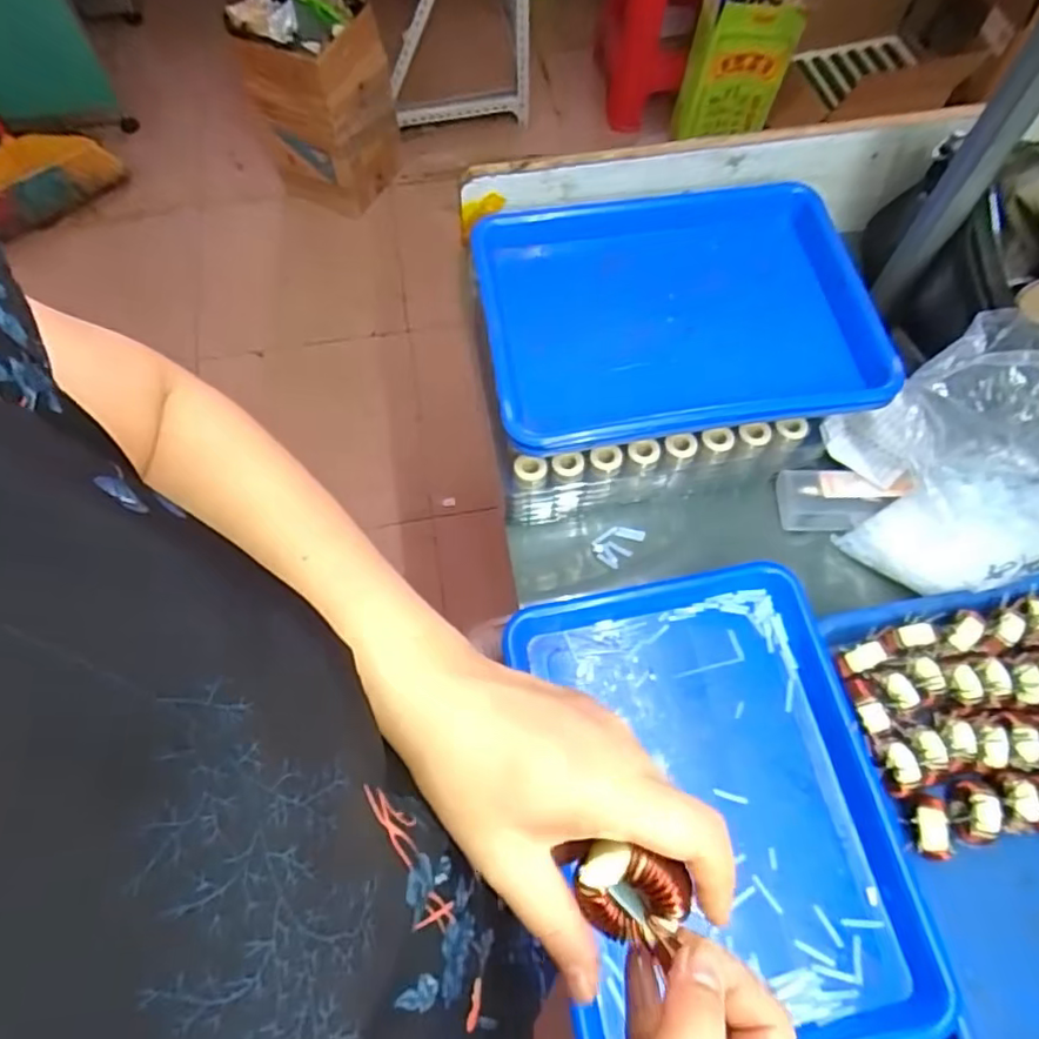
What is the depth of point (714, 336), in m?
0.58
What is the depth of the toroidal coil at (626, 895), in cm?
26.0
